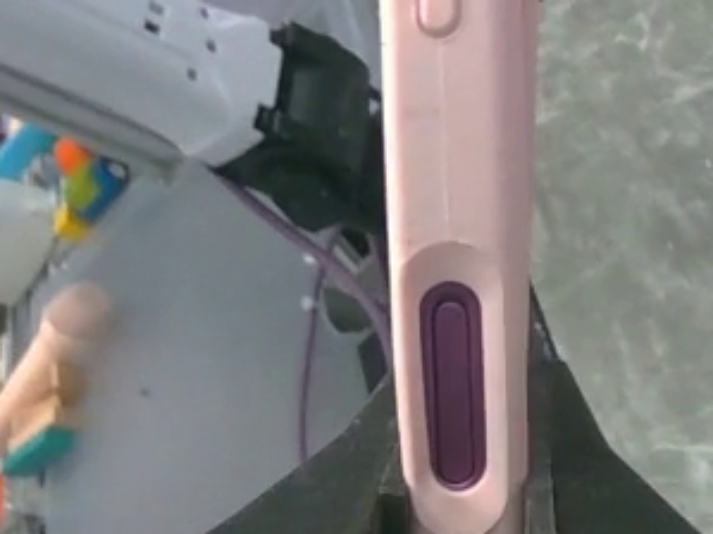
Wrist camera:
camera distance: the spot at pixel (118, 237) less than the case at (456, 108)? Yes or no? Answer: No.
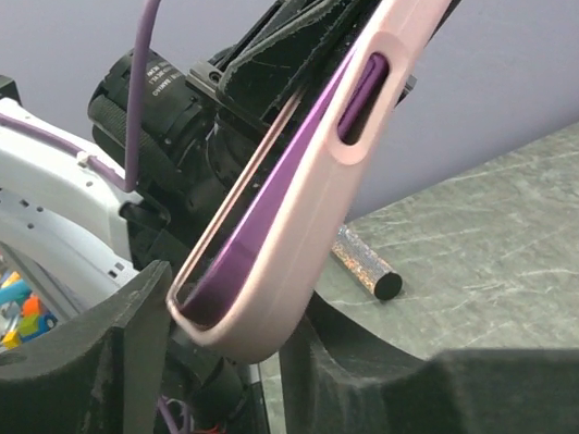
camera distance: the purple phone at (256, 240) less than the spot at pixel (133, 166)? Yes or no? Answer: Yes.
